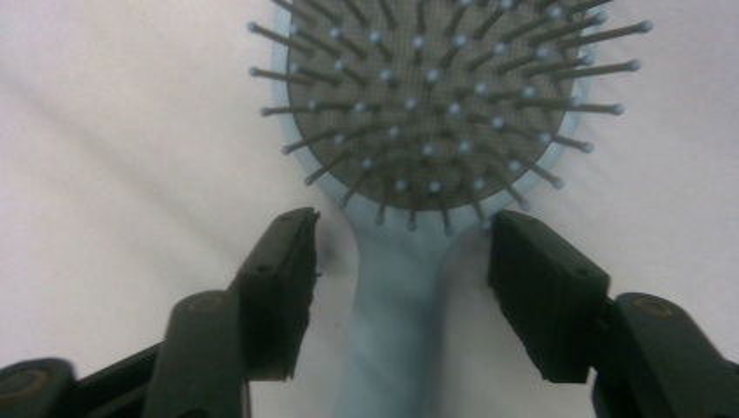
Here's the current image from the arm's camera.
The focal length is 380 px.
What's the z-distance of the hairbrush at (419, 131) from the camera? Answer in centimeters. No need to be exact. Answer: 9 cm
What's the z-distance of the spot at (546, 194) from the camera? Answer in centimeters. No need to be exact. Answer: 10 cm
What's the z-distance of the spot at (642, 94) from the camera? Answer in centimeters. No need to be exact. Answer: 10 cm
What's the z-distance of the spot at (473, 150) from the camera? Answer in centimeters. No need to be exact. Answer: 9 cm
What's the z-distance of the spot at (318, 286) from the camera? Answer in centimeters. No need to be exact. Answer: 12 cm
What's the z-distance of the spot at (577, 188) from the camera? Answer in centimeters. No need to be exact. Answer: 10 cm
